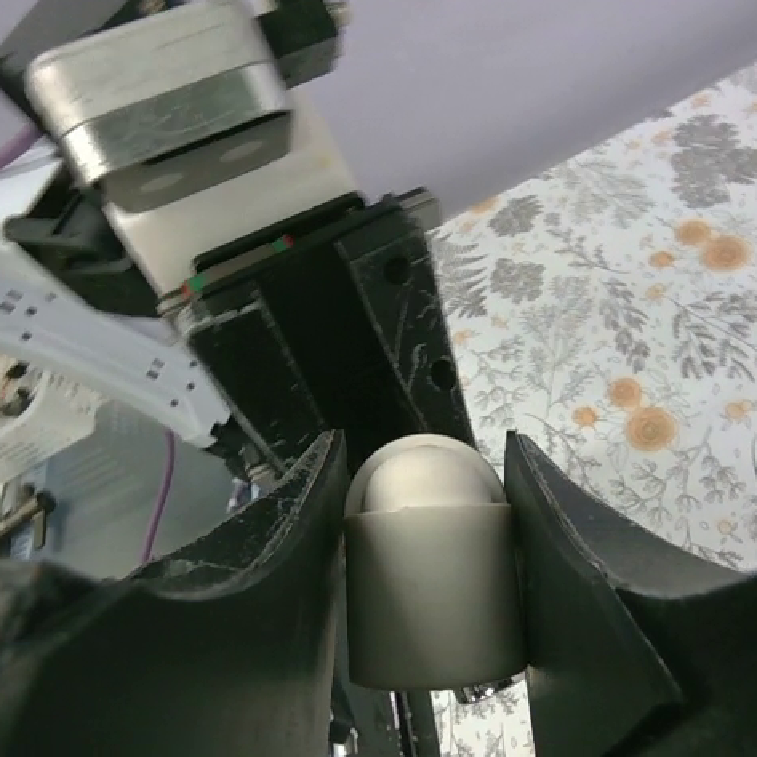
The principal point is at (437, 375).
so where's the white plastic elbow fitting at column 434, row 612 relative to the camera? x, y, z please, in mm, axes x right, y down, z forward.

(0, 41, 107)

